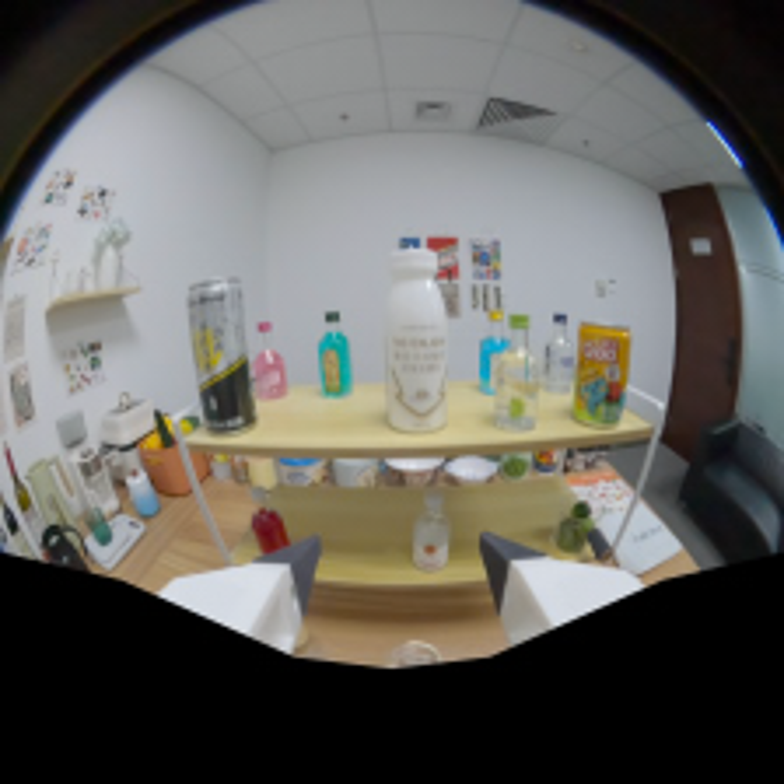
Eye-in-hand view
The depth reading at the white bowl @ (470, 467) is 73.7 centimeters.
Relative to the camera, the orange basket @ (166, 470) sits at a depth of 62.1 centimeters.
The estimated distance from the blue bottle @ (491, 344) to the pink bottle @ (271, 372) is 26.6 centimeters.
